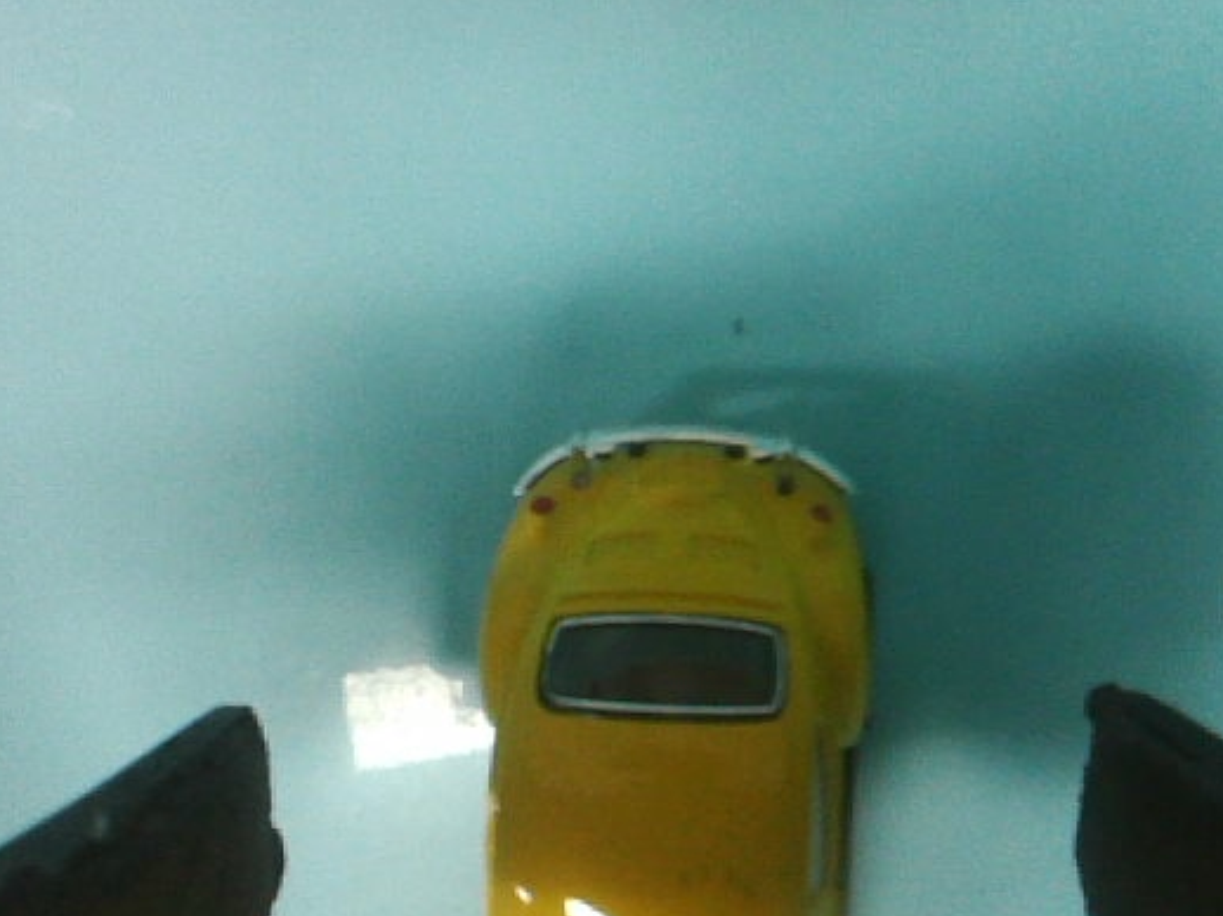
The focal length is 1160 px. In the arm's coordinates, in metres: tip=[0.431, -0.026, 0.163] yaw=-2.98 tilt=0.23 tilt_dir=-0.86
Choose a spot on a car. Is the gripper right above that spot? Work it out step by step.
Car: at (676, 640)
Spot straight below the gripper: (665, 840)
Error right in the image ≈ 0.000 m
Error up in the image ≈ 0.020 m
Image right, in the arm's axes = (cos(yaw), sin(yaw)) = (cos(-2.98), sin(-2.98)) = (-0.987, -0.161)
Image up, in the arm's axes = (-sin(yaw), cos(yaw)) = (0.161, -0.987)
Move = error right × image right + error up × image up = 0.000 × (-0.987, -0.161) + 0.020 × (0.161, -0.987) = (0.003, -0.020) m
Target = tip + move = (0.431, -0.026) + (0.003, -0.020) = (0.434, -0.046) m
Distance to move = √(0.003² + (-0.020)²) = 0.02022 m
Lined up (within 0.02 m)? 0.02022 ≥ 0.02, so no
